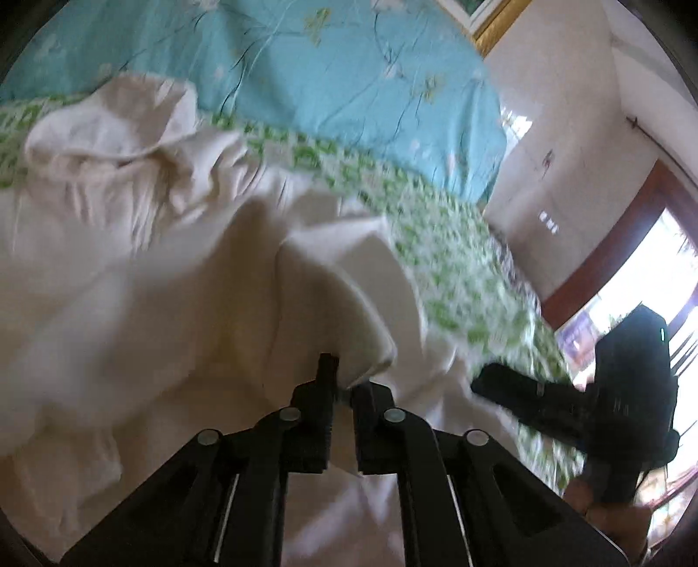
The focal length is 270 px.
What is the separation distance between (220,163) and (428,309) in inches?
10.82

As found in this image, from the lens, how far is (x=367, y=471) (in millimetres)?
65

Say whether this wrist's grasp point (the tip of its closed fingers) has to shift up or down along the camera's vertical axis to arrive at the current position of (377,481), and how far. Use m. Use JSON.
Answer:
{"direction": "down", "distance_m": 0.079}

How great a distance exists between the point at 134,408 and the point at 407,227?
40.2cm

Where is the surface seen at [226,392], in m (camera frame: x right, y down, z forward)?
(-0.070, 0.059, 0.142)

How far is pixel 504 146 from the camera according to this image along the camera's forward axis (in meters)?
0.602

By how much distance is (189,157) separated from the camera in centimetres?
18.8

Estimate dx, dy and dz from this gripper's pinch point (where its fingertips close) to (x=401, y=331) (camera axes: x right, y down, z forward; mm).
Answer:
(47, -4, 87)

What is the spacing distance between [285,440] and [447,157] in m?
0.653

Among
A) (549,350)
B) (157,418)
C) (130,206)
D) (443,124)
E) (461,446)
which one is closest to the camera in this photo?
(461,446)

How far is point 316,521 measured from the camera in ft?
0.360

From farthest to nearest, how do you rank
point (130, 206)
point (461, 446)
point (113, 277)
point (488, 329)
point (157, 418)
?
point (488, 329) > point (130, 206) > point (113, 277) > point (157, 418) > point (461, 446)

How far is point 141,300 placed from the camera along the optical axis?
0.496ft

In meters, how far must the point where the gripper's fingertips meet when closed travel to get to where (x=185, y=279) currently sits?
0.138

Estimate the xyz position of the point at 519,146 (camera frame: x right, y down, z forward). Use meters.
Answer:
(0.763, -0.636, 0.853)

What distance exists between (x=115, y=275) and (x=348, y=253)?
0.214 metres

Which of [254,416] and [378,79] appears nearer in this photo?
[254,416]

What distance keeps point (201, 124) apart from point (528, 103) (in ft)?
3.661

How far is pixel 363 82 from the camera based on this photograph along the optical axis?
1.144 feet

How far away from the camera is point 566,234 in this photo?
1.249 m

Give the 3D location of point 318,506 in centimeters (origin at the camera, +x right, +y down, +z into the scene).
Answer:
(-1.4, 12.0, 11.6)

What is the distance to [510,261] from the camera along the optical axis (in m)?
1.237

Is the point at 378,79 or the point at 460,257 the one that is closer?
the point at 378,79

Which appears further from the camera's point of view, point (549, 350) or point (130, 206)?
point (549, 350)

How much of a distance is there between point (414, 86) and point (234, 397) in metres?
0.553

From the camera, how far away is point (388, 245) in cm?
29.2

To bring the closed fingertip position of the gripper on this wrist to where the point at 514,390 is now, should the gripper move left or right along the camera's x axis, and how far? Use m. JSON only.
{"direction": "right", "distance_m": 0.105}
